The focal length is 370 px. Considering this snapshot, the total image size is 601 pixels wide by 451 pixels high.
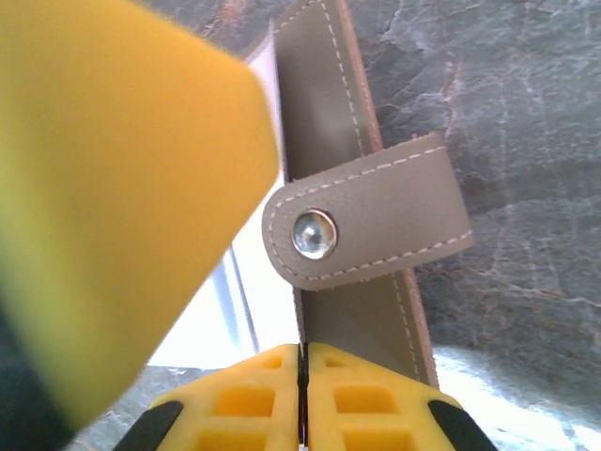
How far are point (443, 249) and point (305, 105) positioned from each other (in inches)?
1.77

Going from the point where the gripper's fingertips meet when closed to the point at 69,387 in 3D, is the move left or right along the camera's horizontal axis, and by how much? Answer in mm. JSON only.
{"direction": "left", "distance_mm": 18}

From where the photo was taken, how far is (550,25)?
8.2 cm

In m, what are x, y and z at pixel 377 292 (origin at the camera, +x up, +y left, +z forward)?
(-0.017, -0.017, 0.086)

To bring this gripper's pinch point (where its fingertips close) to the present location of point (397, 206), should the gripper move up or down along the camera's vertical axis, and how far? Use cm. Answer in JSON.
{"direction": "up", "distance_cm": 3.8}

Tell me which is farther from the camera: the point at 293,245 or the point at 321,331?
the point at 321,331

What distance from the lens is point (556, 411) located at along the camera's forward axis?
9.0 centimetres

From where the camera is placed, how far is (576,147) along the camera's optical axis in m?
0.08

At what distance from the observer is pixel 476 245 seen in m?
0.10

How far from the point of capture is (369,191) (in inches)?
2.59

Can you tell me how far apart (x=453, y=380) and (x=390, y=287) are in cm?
4.1

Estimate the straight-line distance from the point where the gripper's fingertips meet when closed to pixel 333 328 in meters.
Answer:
0.01

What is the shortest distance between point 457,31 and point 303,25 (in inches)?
1.59

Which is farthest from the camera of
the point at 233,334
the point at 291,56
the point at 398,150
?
the point at 233,334

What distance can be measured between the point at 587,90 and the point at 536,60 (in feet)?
0.04

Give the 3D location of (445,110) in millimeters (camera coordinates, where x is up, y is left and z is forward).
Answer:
(30, -37, 96)

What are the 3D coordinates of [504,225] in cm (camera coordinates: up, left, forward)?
(-0.1, -5.0, 9.2)

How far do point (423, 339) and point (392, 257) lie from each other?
0.03 metres

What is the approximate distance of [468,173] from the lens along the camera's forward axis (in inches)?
3.74

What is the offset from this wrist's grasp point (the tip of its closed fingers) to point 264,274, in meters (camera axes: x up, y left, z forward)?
(0.020, 0.012, 0.016)

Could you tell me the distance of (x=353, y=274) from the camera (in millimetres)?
68

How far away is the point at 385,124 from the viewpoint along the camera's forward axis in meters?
0.11

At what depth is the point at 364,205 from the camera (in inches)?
2.61

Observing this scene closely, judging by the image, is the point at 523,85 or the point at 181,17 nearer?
the point at 523,85

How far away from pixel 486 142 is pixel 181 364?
15.5 centimetres

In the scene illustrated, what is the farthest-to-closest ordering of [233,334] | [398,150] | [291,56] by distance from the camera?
1. [233,334]
2. [291,56]
3. [398,150]

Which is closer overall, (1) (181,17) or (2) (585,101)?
(2) (585,101)
